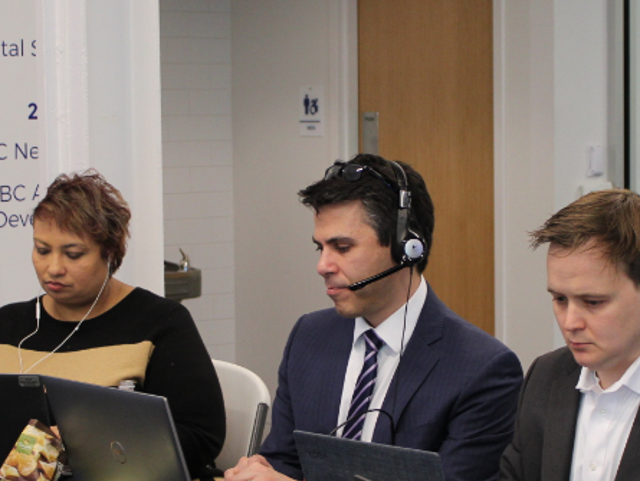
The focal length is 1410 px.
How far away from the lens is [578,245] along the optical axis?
2.15 meters

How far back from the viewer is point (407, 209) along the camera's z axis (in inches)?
101

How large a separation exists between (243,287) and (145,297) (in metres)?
3.54

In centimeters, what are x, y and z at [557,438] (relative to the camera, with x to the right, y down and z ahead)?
(38, 32, 223)

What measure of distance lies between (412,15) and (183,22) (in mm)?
1162

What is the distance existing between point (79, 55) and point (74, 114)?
0.16 m

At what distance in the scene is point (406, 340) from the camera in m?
2.55

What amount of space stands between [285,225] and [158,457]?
13.6ft

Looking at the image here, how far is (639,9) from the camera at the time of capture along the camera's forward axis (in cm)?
539

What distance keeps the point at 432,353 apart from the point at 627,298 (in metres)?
0.48

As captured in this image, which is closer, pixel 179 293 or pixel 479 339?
pixel 479 339

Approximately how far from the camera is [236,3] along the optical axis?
21.8ft

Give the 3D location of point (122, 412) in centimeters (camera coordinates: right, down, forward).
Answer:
(-32, 28, 229)

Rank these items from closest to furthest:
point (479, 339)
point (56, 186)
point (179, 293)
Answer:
point (479, 339), point (56, 186), point (179, 293)

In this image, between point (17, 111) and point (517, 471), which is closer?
point (517, 471)

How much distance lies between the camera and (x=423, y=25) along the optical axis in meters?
5.91

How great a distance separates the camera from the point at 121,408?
90.0 inches

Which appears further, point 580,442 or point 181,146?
point 181,146

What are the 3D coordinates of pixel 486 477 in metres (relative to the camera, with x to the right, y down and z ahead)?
(0.29, 0.42, 2.46)

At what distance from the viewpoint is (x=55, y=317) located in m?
3.10

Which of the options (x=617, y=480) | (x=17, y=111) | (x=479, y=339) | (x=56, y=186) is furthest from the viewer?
(x=17, y=111)

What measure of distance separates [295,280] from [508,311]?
3.71 ft

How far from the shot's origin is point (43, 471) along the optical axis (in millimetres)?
2456
